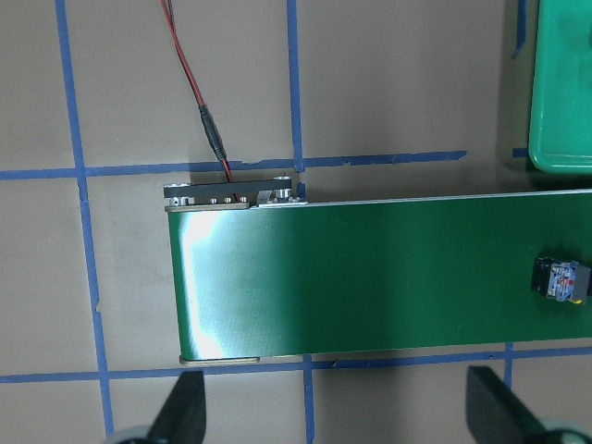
how far sideways is the green tray @ (560, 142) from the tool tip
a. left 28 cm b. right 28 cm
Answer: b
If we only count the gripper's forward direction, how far is the green tray @ (560, 142) from the fingertips?
a. 32 cm b. 62 cm
Answer: a
